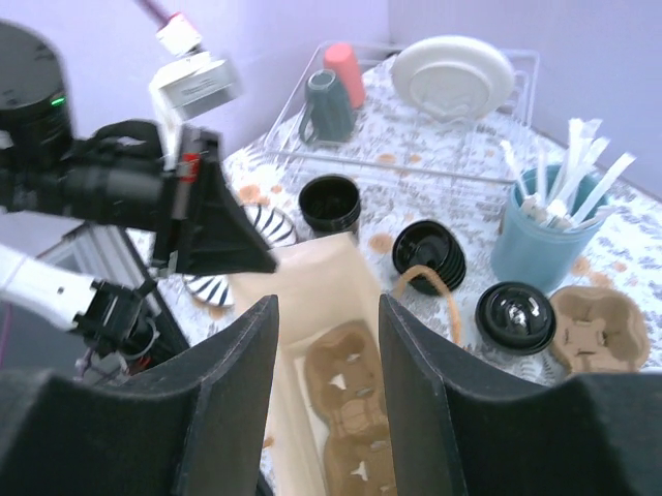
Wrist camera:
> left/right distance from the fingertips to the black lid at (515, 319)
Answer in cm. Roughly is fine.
Probably 21 centimetres to the right.
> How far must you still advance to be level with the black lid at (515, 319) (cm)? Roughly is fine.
16 centimetres.
